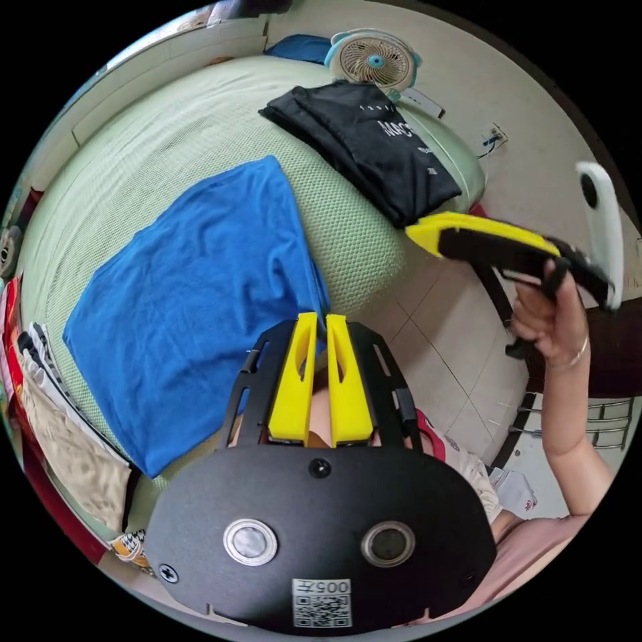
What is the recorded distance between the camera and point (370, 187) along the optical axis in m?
0.232

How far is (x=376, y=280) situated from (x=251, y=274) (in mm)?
186

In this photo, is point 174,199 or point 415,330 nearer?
point 174,199

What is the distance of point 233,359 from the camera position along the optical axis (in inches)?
8.78

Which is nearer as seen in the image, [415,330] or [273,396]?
[273,396]

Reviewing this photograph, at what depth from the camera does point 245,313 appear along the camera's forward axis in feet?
0.734

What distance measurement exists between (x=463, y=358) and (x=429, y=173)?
3.607ft

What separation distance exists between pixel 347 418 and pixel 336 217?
0.905ft

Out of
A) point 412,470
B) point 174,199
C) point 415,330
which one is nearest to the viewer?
point 412,470

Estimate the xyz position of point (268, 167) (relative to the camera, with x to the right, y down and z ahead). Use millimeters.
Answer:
(-86, -246, 225)

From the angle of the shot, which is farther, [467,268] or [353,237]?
[467,268]

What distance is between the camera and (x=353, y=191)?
264mm

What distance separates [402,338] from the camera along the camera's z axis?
89.8cm

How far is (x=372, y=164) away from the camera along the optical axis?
212 millimetres

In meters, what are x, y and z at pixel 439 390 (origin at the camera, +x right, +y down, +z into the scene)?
(0.675, 0.383, 0.927)

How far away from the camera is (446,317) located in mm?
951

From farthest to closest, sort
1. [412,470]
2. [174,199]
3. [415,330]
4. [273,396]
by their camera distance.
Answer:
[415,330], [174,199], [273,396], [412,470]

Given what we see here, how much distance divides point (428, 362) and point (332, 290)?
2.966ft

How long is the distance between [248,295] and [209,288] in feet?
0.186

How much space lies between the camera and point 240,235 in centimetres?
22.6

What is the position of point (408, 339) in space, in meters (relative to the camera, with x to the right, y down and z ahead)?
(0.440, 0.075, 0.905)

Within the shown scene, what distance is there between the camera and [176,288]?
21.2 centimetres

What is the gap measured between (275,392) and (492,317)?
5.168 ft
